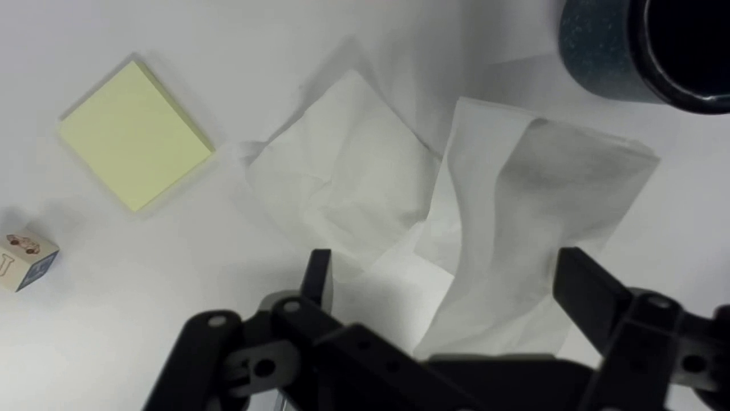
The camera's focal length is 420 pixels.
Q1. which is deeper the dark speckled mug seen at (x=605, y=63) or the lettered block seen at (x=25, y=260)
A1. The lettered block lies farther out.

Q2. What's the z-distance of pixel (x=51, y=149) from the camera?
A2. Maybe 311 millimetres.

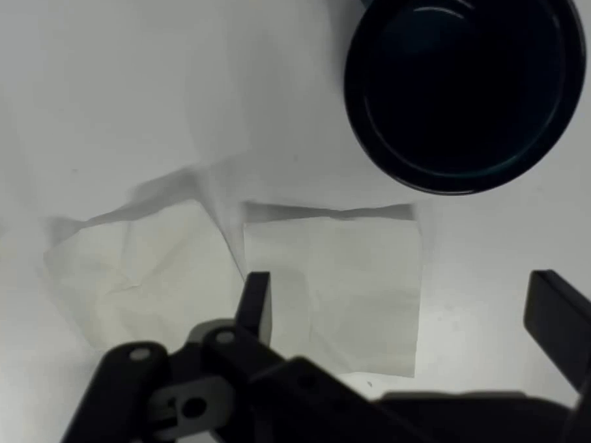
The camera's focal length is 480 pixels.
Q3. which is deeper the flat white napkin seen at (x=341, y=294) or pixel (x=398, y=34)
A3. The flat white napkin seen at (x=341, y=294) lies farther out.

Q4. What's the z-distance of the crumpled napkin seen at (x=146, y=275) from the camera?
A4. Maybe 337 millimetres.

